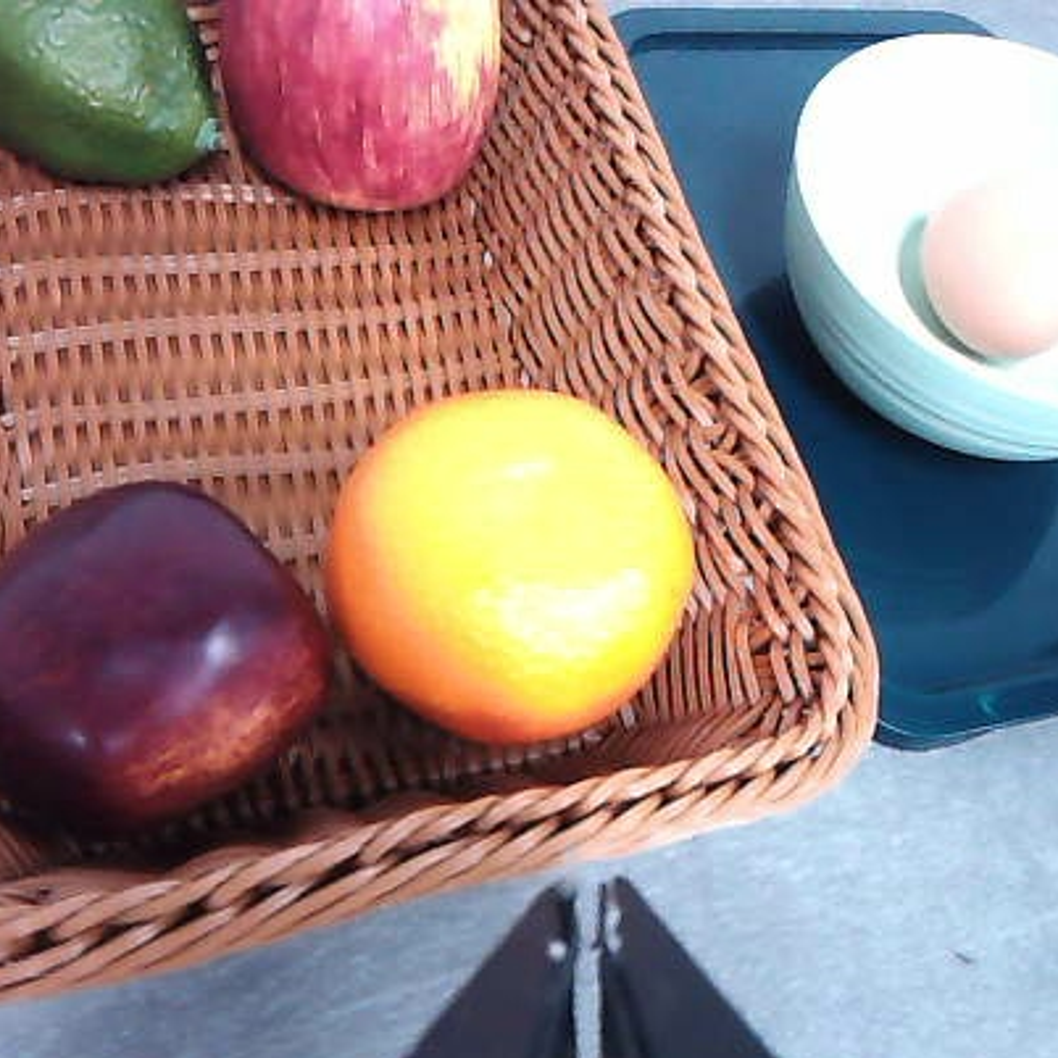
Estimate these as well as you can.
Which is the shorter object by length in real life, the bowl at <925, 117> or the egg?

the egg

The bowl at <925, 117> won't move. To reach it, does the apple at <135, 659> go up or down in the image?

up

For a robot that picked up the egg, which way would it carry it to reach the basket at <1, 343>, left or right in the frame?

left

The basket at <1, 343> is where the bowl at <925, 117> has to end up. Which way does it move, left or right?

left

